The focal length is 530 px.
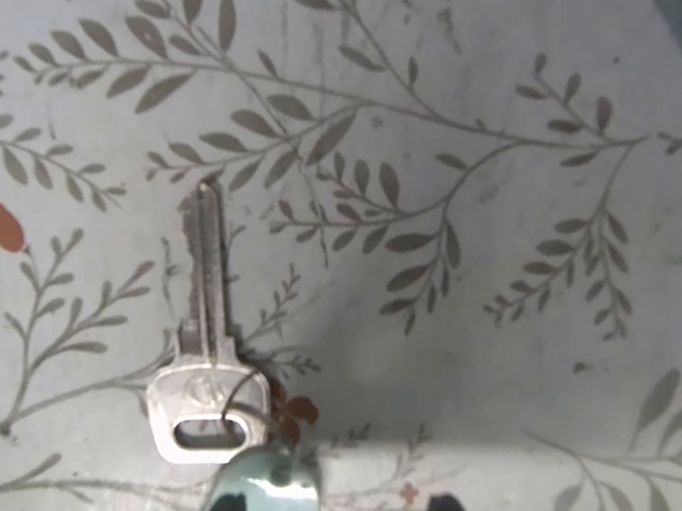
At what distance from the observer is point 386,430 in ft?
0.368

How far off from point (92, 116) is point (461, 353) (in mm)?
83

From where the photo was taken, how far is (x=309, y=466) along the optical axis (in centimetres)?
11.4

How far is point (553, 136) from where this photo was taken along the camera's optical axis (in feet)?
0.327

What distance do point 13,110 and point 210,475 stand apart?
0.257 ft

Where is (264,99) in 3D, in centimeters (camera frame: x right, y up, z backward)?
(-1.4, 2.8, -9.8)

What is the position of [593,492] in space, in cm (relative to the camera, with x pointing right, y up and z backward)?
(5.3, -4.6, -11.6)

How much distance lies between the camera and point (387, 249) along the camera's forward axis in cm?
10.4

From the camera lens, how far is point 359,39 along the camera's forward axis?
0.096m

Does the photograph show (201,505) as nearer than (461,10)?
No

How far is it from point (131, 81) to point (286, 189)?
0.034m

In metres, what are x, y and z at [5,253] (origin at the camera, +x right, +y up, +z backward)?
(-0.066, 0.001, -0.104)

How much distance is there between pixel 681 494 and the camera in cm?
11.6

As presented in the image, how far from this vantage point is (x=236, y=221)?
0.103 m

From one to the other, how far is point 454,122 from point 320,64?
27mm

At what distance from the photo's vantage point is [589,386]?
4.35 inches

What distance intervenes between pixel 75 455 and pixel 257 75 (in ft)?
0.270

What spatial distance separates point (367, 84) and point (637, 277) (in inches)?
2.51

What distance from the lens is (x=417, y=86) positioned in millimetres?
98
